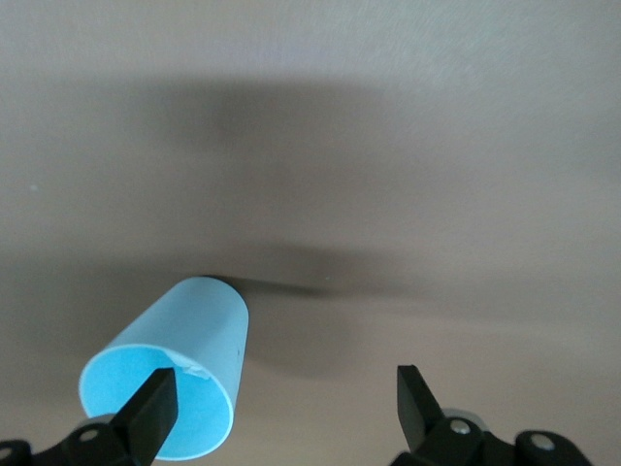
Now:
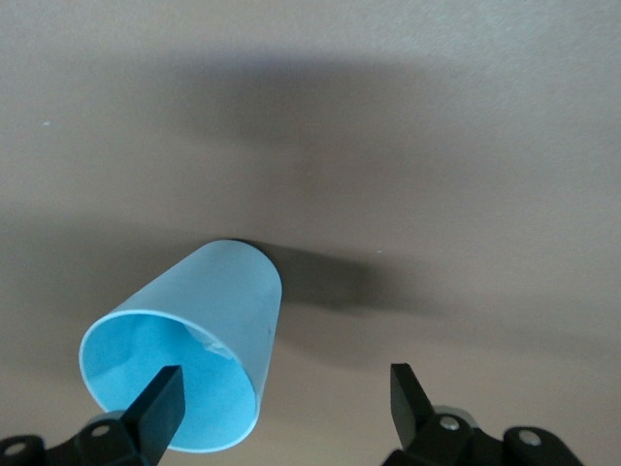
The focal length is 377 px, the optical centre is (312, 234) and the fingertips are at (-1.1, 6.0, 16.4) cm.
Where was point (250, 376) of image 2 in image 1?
[225, 390]
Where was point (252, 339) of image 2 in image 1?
[225, 360]
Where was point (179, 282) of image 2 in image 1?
[162, 319]
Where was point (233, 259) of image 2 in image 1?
[205, 293]
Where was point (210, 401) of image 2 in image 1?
[189, 417]
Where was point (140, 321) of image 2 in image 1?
[129, 354]
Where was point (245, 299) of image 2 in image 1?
[217, 326]
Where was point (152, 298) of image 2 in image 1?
[141, 335]
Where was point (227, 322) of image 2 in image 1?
[203, 347]
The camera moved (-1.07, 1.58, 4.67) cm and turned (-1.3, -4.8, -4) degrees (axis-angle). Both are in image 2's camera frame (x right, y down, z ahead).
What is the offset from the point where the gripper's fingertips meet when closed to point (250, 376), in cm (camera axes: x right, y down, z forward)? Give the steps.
Same point in image 1: (225, 390)
Lens distortion: small
Corrected for the turn = (225, 390) rotated by (1.3, 4.8, 4) degrees = (248, 372)
Parallax in y = 372 − 376 = -4 px, too small to triangulate
Depth ≈ 14.5 cm
Right of the camera = (x − centre x) × depth ÷ focal length = (250 − 312) × 14.5 ÷ 377 = -2.4 cm
Down from the camera = (y − centre y) × depth ÷ focal length = (376 − 234) × 14.5 ÷ 377 = 5.5 cm
From the fingertips = (right, down, depth) − fingertips = (-2.4, 5.5, 14.5) − (-1.1, 6.0, 16.4) = (-1.3, -0.5, -1.9) cm
Is that point where the fingertips would close? yes
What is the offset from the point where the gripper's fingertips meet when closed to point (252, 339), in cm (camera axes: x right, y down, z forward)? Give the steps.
Same point in image 1: (225, 360)
Lens distortion: small
Corrected for the turn = (225, 360) rotated by (1.3, 4.8, 4) degrees = (250, 343)
Parallax in y = 343 − 339 = 4 px, too small to triangulate
Depth ≈ 15.6 cm
Right of the camera = (x − centre x) × depth ÷ focal length = (252 − 312) × 15.6 ÷ 377 = -2.5 cm
Down from the camera = (y − centre y) × depth ÷ focal length = (339 − 234) × 15.6 ÷ 377 = 4.3 cm
From the fingertips = (right, down, depth) − fingertips = (-2.5, 4.3, 15.6) − (-1.1, 6.0, 16.4) = (-1.4, -1.7, -0.8) cm
Is that point where the fingertips would close? maybe
